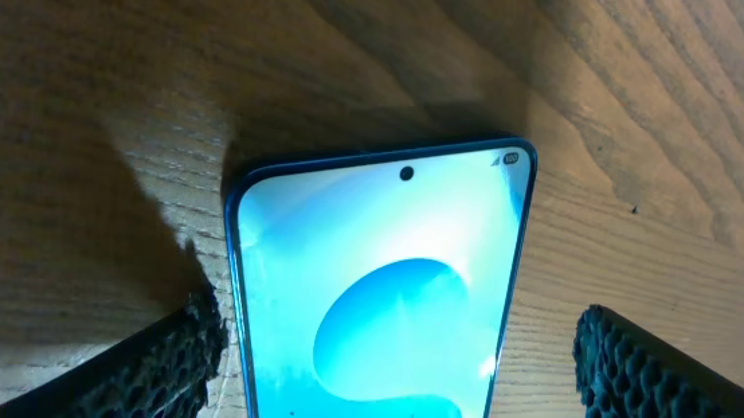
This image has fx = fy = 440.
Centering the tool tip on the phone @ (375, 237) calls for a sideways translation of 0.4 cm left.
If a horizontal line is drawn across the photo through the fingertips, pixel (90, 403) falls below it.
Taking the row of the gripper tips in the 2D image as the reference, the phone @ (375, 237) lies above it.
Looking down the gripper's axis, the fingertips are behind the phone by 1.1 cm.
